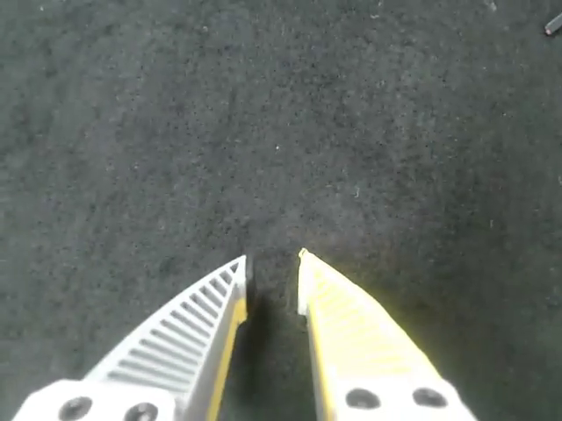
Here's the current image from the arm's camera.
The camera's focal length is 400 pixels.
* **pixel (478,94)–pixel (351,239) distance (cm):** 7.9
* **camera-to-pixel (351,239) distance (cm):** 14.6
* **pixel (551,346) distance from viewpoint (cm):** 14.7
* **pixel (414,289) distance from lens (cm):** 14.6
